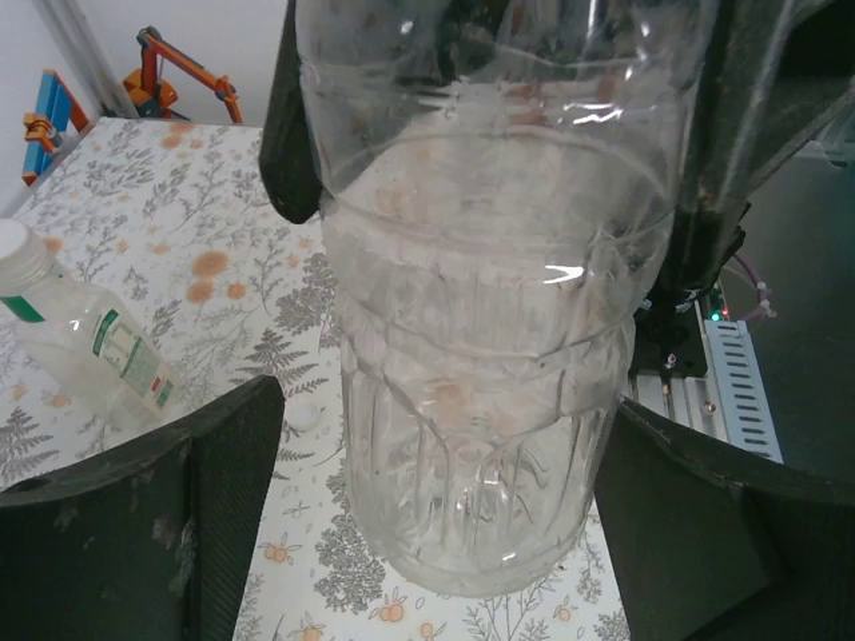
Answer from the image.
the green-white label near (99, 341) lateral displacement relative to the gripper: left 235 mm
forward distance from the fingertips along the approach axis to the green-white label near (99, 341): 145 mm
